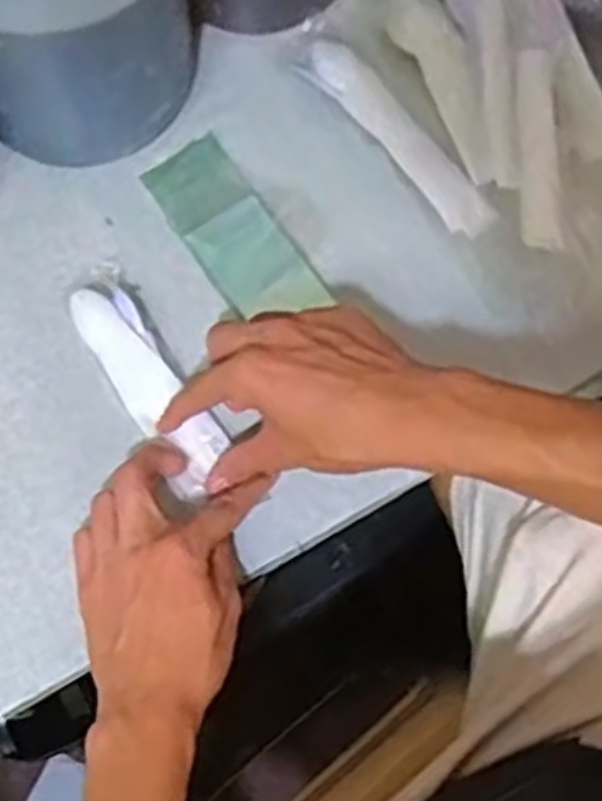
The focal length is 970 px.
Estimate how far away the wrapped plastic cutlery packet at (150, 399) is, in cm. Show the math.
Endpoints: (79, 287), (205, 495)
True span ≈ 14.8 cm
Apparent span = √((205 − 79)² + (495 − 287)²) = 243 px
Depth = focal length × true span / apparent span = 970 × 14.8 / 243 = 59.1 cm
